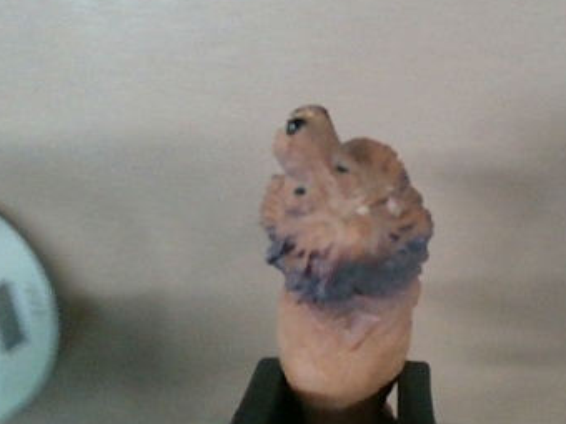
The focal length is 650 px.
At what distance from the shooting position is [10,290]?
0.287m

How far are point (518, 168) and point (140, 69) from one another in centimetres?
15.3

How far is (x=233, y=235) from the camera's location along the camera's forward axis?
0.272 m

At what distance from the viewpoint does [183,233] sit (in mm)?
278

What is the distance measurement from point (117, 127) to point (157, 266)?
0.061 m

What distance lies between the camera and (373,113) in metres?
0.242

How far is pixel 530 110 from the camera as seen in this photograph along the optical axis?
0.225 m

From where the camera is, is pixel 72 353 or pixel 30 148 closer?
pixel 30 148

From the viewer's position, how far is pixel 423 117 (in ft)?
0.777

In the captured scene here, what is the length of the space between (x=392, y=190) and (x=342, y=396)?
0.051 meters

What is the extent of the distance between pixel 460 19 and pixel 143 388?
210mm

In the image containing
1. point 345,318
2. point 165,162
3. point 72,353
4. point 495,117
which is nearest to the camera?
point 345,318

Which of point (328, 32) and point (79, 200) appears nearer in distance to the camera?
point (328, 32)

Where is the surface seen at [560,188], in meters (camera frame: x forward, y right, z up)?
(0.229, 0.103, 0.008)

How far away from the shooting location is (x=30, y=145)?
0.288m

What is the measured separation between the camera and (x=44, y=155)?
0.942 ft

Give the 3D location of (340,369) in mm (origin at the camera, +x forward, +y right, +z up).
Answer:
(140, 13, -34)

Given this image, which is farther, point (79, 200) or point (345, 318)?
point (79, 200)

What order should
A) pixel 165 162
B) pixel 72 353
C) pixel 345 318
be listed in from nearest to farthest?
pixel 345 318, pixel 165 162, pixel 72 353

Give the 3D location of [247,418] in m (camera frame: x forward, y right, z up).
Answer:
(0.138, -0.007, -0.042)

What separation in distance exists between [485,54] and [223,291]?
0.144 metres

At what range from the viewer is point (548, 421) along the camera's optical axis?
254 mm

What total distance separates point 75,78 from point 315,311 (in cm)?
18.2
